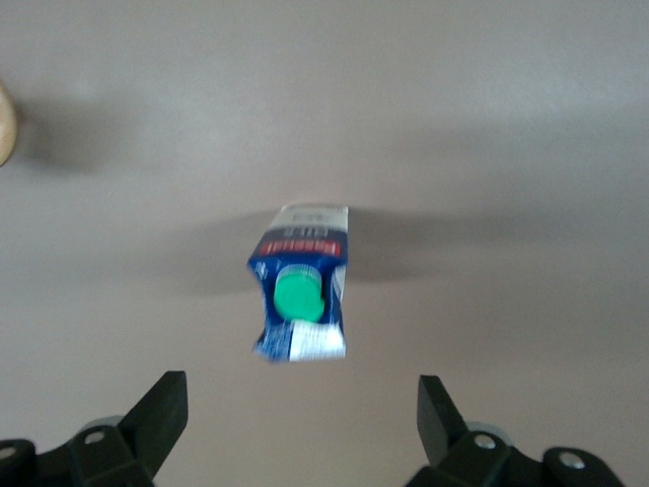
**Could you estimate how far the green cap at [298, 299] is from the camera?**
257 millimeters.

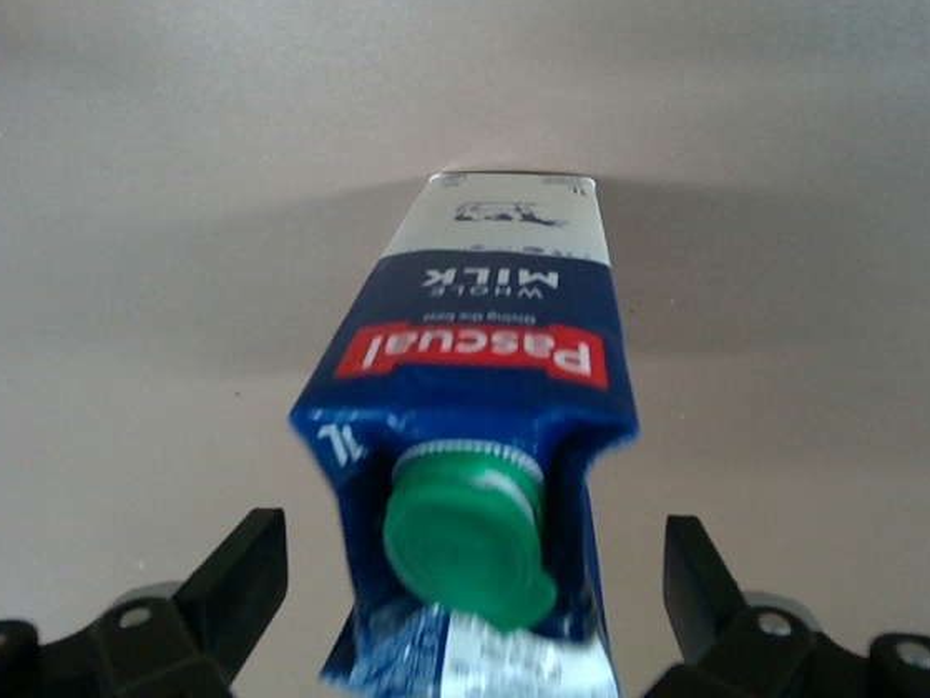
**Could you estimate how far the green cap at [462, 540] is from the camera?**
116 millimeters.

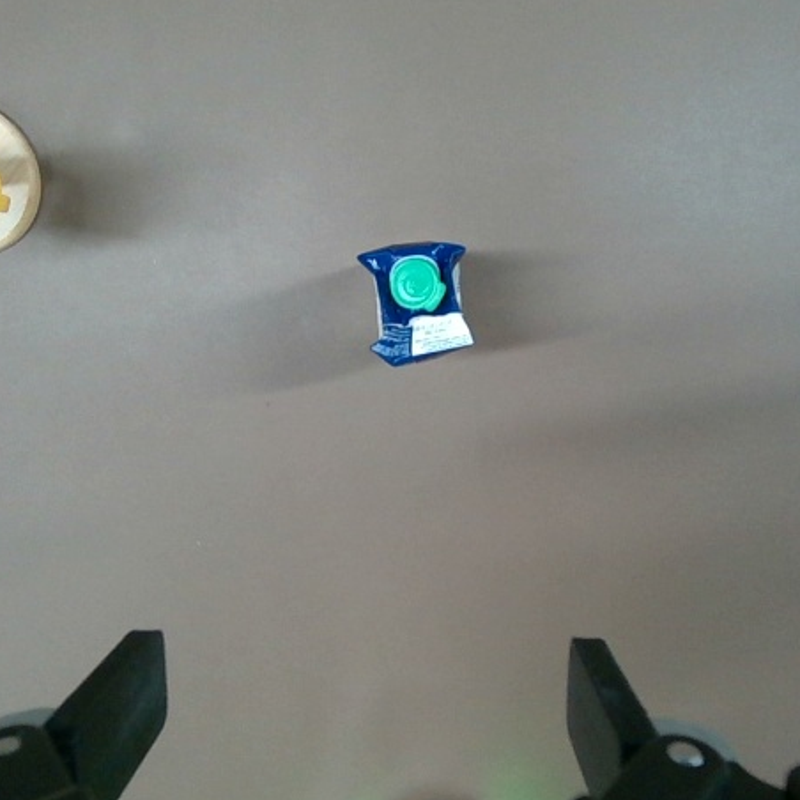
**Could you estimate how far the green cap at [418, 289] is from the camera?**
421 millimeters.

